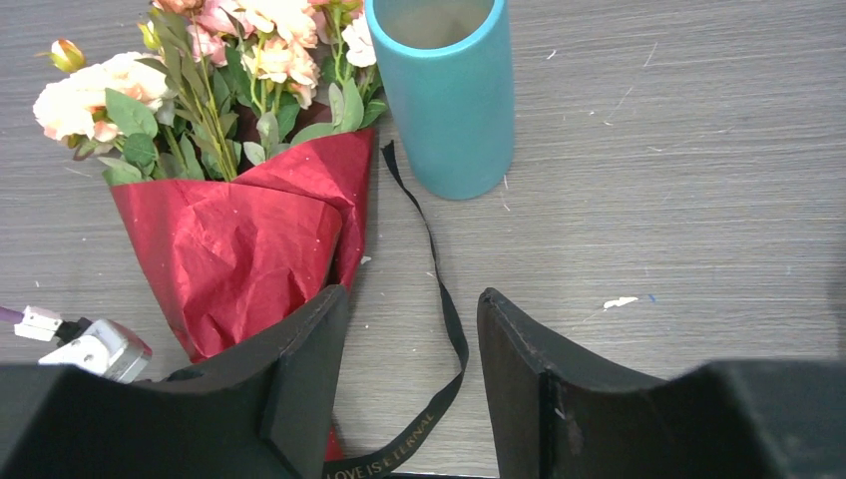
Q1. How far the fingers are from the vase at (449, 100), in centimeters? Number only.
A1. 13.6

